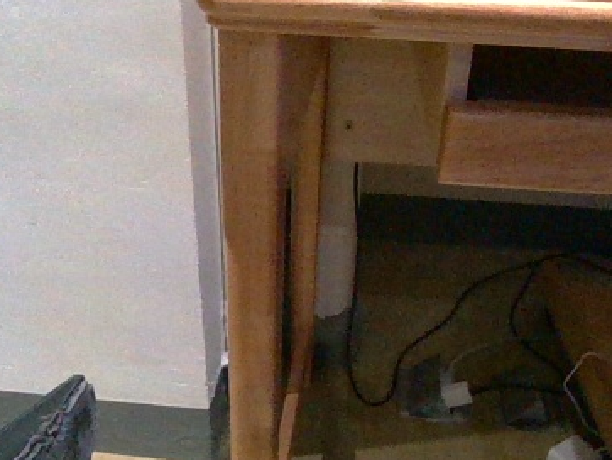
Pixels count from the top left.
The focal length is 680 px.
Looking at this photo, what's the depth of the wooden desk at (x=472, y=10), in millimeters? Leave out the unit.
349
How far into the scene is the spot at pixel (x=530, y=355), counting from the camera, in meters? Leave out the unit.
1.213
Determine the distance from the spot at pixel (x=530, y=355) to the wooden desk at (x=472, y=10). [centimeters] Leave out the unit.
98.3
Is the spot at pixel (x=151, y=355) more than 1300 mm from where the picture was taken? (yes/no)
no
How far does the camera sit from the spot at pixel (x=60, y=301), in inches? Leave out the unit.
33.3
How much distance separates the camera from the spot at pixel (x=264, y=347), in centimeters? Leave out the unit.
50.9
